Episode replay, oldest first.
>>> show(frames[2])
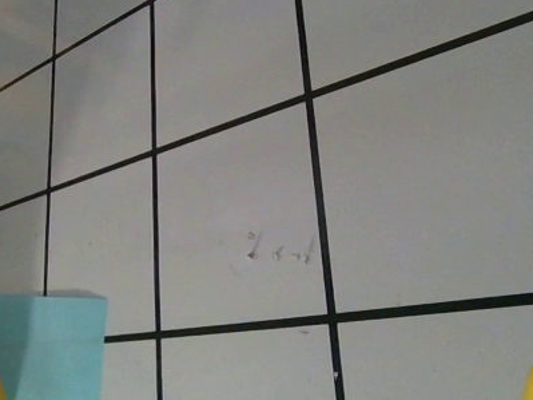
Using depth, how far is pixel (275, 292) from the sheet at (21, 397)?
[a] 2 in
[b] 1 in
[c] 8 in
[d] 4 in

c

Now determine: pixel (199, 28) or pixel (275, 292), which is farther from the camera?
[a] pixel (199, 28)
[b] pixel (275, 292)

a

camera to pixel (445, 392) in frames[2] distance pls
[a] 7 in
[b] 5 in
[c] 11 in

a

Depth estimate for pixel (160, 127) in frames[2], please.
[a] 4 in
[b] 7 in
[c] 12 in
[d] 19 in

c

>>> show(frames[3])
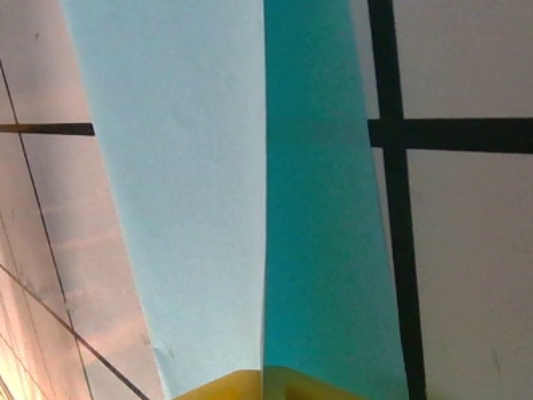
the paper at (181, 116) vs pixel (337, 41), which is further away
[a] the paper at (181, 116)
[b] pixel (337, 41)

a

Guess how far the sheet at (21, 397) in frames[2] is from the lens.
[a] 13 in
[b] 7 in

a

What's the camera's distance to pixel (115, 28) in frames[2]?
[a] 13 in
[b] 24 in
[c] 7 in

a

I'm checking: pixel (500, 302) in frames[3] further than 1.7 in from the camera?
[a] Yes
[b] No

a

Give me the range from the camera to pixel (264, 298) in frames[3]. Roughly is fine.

4 in

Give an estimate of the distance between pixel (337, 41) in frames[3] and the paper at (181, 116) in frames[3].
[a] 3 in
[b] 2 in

b

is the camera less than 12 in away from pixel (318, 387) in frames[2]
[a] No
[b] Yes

b

